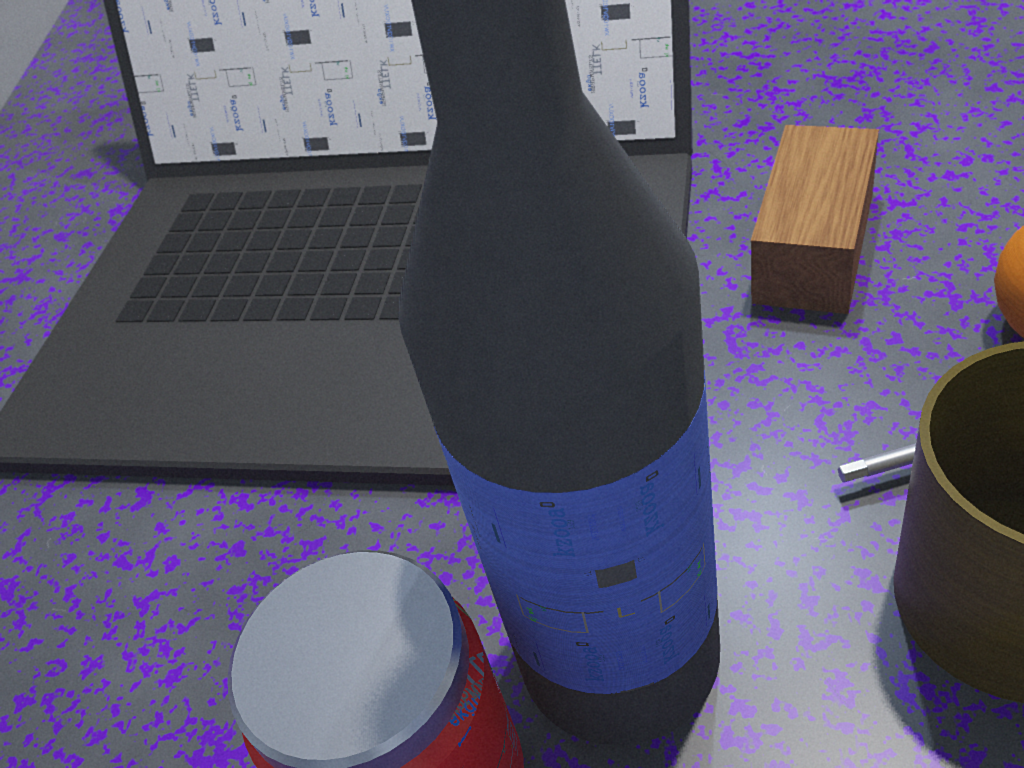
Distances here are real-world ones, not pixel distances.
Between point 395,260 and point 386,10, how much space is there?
144 millimetres

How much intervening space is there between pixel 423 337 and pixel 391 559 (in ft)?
0.33

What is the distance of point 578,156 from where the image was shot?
8.59 inches

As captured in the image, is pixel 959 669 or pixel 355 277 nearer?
pixel 959 669

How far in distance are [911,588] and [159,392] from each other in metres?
0.36

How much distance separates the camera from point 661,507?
27.7 centimetres

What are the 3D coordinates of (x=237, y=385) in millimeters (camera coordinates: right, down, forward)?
(-136, 1, 514)

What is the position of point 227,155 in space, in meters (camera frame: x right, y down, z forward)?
(-0.175, -0.141, 0.640)

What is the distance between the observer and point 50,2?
7.084ft

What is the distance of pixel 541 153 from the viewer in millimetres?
214

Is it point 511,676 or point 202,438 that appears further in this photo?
point 202,438

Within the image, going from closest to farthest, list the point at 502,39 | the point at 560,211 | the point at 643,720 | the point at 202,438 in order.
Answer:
1. the point at 502,39
2. the point at 560,211
3. the point at 643,720
4. the point at 202,438

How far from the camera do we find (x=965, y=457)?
38.3 cm

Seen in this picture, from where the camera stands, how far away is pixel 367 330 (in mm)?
524

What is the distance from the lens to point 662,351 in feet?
0.79

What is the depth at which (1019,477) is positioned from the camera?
15.45 inches

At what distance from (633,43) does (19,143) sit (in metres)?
0.46
